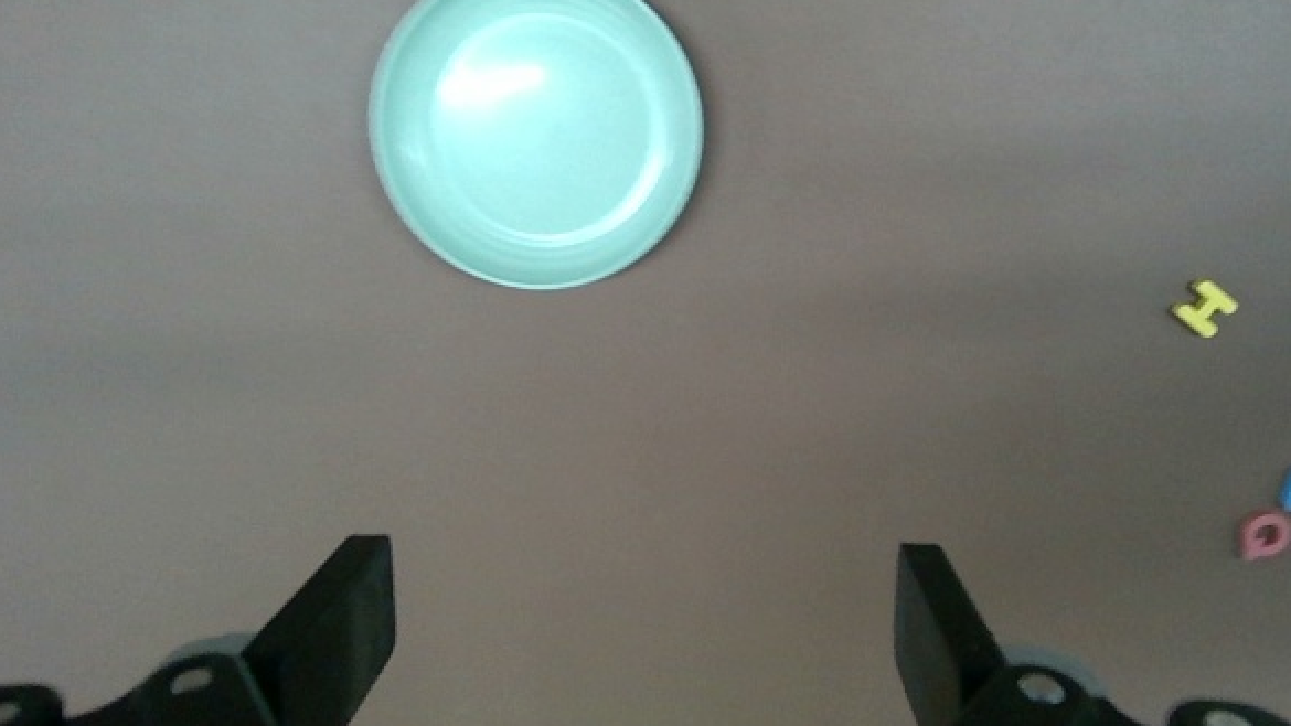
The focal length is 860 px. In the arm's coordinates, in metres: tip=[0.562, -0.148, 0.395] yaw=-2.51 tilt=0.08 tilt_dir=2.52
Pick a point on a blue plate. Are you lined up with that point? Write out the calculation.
Blue plate: pixel (532, 102)
Spot straight below the gripper: (668, 254)
Error right in the picture ≈ -0.084 m
Error up in the picture ≈ 0.101 m
Picture right, in the arm's axes = (cos(yaw), sin(yaw)) = (cos(-2.51), sin(-2.51)) = (-0.807, -0.590)
Picture up, in the arm's axes = (-sin(yaw), cos(yaw)) = (0.590, -0.807)
Move = error right · picture right + error up · picture up = -0.084 · (-0.807, -0.590) + 0.101 · (0.590, -0.807) = (0.127, -0.032) m
Goal = tip + move = (0.562, -0.148) + (0.127, -0.032) = (0.689, -0.180) m
Length of the move = √(0.127² + (-0.032)²) = 0.131 m
Lined up (within 0.02 m)? 0.131 ≥ 0.02, so no
